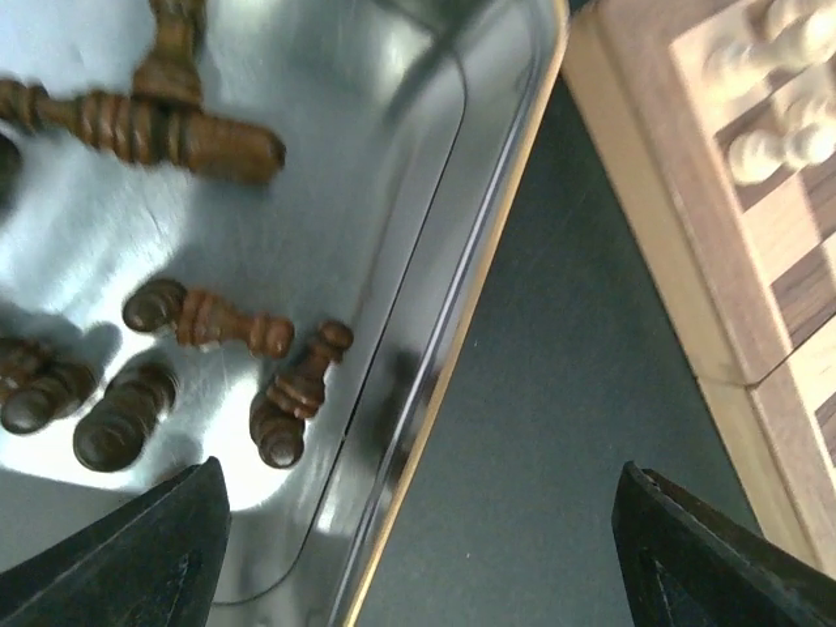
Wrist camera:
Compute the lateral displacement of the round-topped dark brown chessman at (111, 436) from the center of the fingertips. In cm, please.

left 6.4 cm

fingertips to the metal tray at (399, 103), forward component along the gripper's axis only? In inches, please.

about 3.7 in

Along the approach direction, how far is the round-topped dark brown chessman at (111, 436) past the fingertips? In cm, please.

about 1.0 cm

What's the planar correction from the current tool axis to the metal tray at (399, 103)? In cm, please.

left 0.8 cm; up 6.3 cm

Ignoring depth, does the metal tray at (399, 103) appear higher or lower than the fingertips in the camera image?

higher

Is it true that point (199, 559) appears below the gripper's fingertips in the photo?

yes

